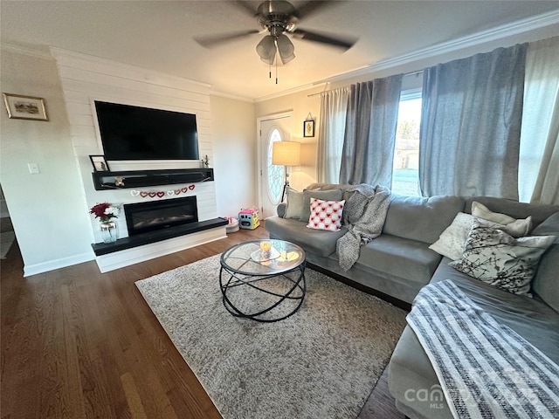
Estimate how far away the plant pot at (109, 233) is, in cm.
272.7
